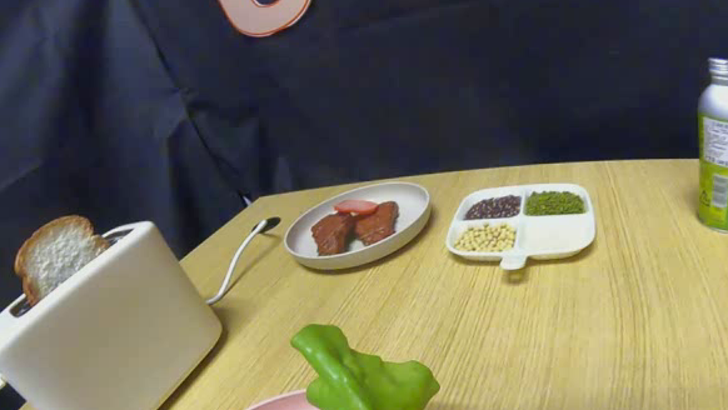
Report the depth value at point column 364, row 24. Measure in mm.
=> 713 mm
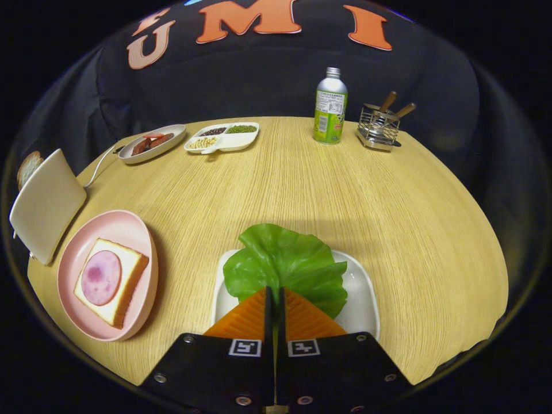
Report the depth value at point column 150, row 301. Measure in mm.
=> 129 mm
